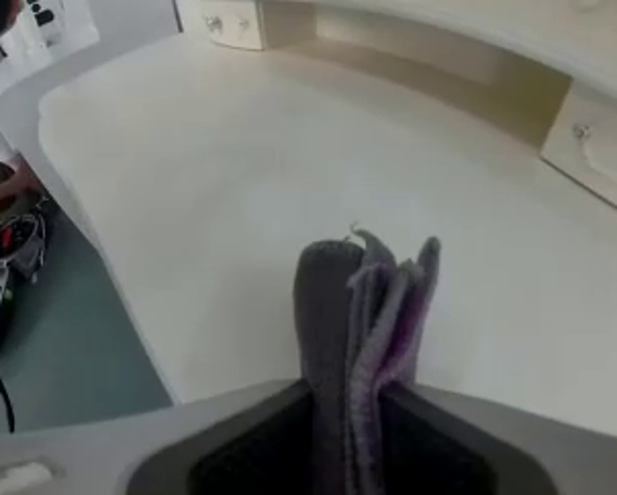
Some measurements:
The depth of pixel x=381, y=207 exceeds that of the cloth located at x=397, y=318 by 92 mm.
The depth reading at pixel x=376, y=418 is 92 mm.
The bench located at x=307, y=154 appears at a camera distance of 238 mm.
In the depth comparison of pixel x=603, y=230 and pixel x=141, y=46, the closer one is pixel x=603, y=230.
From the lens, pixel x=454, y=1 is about 258 mm away.
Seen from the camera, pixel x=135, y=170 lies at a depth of 246 mm.
